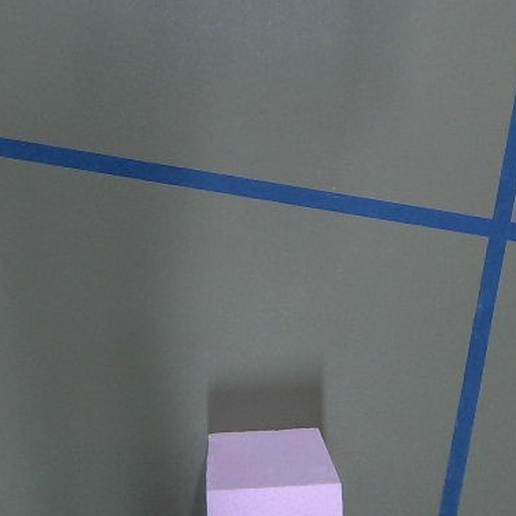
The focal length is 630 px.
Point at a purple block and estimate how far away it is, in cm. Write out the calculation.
Pixel: (272, 481)
Endpoints: (206, 478), (338, 478)
Size in pixels = 338 - 206 = 132 px
Physical size ≈ 6.1 cm
Distance = focal length × physical size / size in pixels = 630 × 6.1 / 132 = 29.1 cm
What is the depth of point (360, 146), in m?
0.342
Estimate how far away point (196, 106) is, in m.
0.339
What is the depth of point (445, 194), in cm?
34.5
